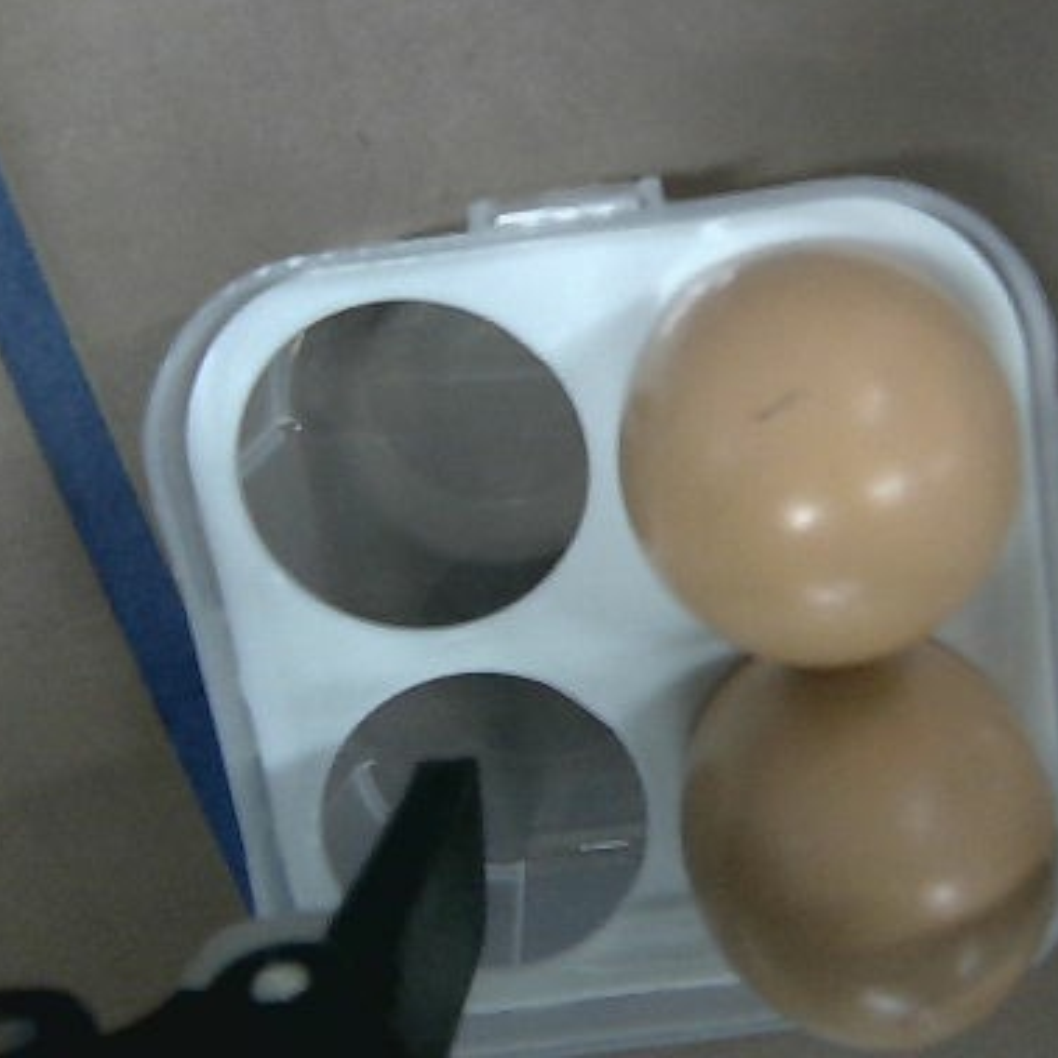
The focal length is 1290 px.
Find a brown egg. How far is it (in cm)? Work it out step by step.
Location: (866, 805)
Edge pixels: (689, 869), (1053, 833)
Apparent size = √((1053 - 689)² + (869 - 833)²) = 366 px
True size ≈ 3.9 cm
Distance = focal length × true size / apparent size = 1290 × 3.9 / 366 = 13.7 cm
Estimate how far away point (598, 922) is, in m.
0.166
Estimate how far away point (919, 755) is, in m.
0.134
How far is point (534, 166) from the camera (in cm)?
17.4
